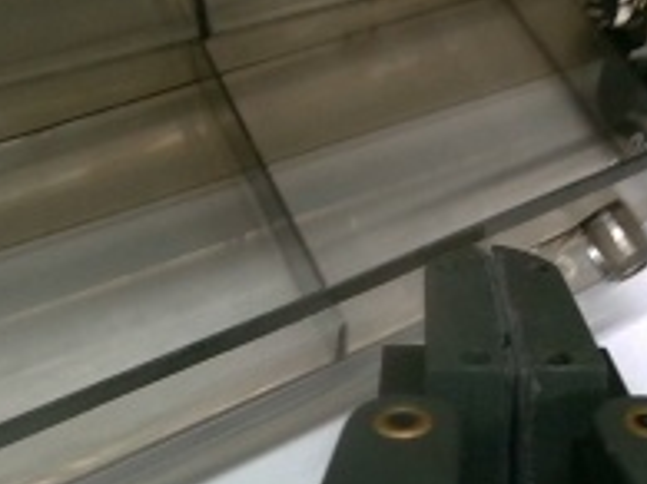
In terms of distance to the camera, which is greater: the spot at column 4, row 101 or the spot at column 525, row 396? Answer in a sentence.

Out of the spot at column 4, row 101 and the spot at column 525, row 396, the one further from the camera is the spot at column 4, row 101.

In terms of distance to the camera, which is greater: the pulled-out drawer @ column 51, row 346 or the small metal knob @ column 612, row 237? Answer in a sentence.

Out of the pulled-out drawer @ column 51, row 346 and the small metal knob @ column 612, row 237, the one further from the camera is the pulled-out drawer.

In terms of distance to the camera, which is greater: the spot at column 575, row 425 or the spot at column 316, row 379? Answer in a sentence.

Out of the spot at column 575, row 425 and the spot at column 316, row 379, the one further from the camera is the spot at column 316, row 379.

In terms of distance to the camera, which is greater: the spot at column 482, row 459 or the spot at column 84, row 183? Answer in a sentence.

Out of the spot at column 482, row 459 and the spot at column 84, row 183, the one further from the camera is the spot at column 84, row 183.

